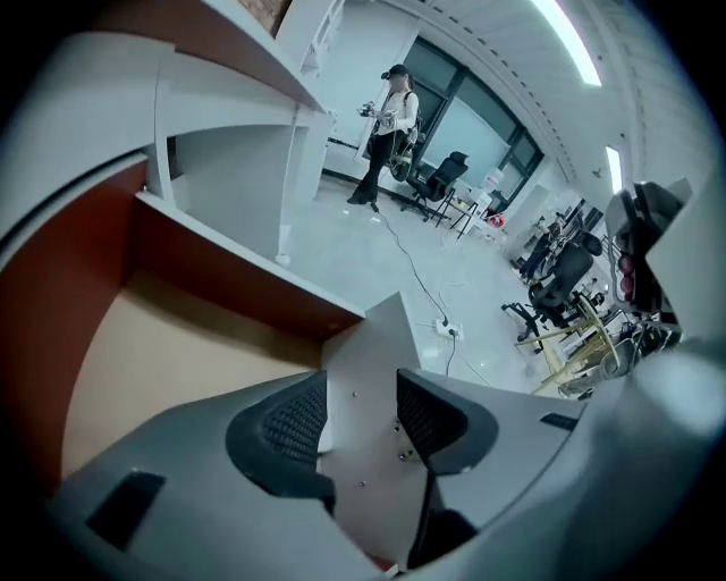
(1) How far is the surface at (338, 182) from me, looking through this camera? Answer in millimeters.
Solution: 2397 millimeters.
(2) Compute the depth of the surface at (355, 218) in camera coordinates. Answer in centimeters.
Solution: 168.5 centimeters.
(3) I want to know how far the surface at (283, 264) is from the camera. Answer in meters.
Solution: 0.718 meters.
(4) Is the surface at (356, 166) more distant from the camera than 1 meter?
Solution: Yes.
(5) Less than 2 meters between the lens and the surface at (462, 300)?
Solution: Yes.
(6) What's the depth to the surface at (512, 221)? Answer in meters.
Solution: 3.176 meters.
